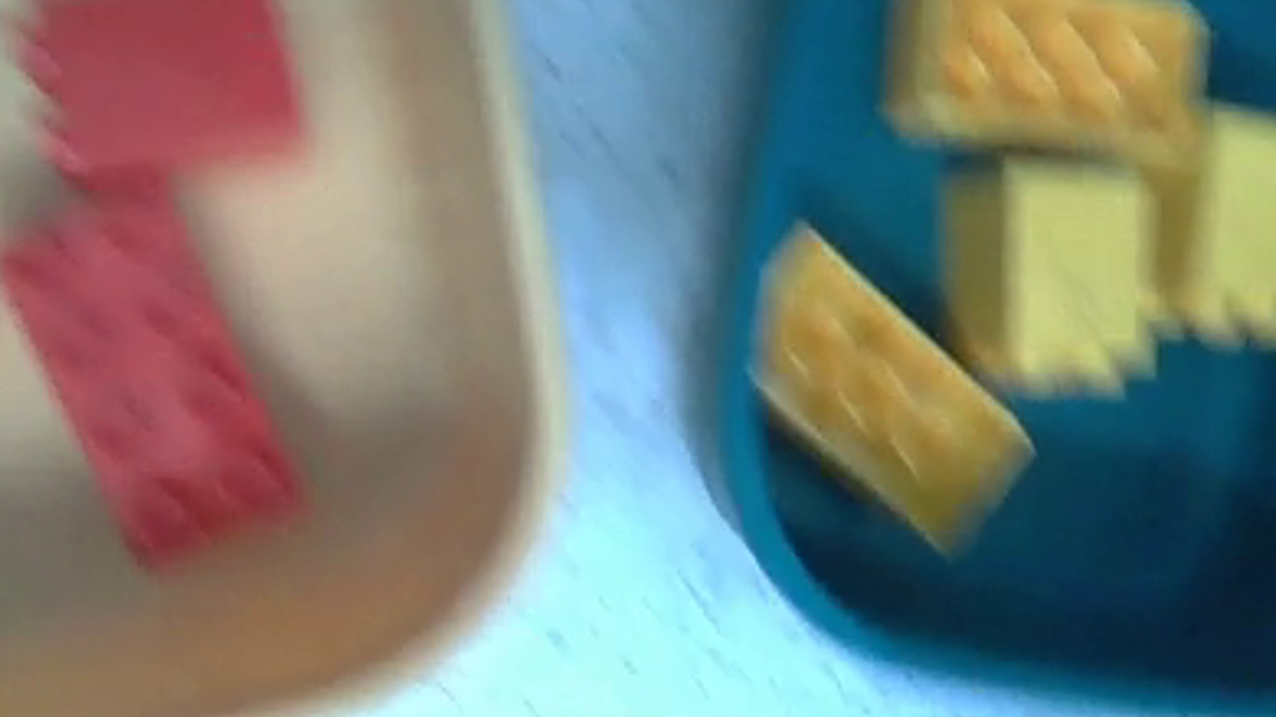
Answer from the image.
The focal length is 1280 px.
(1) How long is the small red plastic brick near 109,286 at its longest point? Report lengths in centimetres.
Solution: about 6.4 cm
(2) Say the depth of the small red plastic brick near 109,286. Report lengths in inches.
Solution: about 8.9 in
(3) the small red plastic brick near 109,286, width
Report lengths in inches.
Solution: about 1.2 in
